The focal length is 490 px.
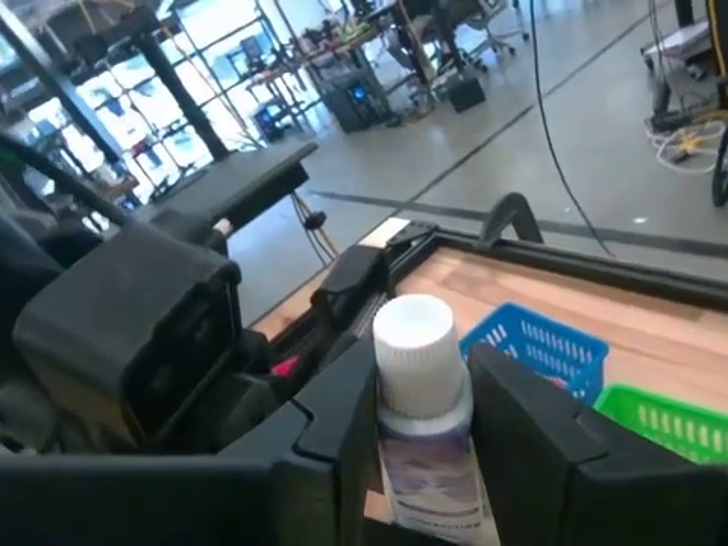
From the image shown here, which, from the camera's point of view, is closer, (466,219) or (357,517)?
(357,517)

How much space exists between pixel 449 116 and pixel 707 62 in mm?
1985

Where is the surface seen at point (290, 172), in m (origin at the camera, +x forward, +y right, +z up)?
(0.968, -0.143, 0.197)

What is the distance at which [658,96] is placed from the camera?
8.024ft

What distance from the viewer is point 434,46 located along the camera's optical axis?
4367 mm

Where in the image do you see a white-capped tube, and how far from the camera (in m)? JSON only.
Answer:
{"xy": [419, 398], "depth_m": 0.093}

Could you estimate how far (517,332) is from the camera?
430 mm

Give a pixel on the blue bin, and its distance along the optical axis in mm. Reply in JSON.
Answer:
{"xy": [548, 352], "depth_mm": 406}

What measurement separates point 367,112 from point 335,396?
506.3cm

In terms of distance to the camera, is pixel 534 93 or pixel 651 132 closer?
pixel 651 132

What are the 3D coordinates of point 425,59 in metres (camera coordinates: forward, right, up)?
(4.352, 0.552, 1.900)

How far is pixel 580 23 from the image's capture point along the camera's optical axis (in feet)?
14.43

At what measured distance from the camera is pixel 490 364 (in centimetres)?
9.0

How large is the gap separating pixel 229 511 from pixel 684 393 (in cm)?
40.1

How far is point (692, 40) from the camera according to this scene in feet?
8.17

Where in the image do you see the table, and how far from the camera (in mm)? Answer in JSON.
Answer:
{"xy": [724, 342], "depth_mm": 361}

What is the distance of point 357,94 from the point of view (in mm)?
4840

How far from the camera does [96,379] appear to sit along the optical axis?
128 millimetres

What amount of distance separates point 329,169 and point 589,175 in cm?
267.5

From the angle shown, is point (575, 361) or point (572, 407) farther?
point (575, 361)
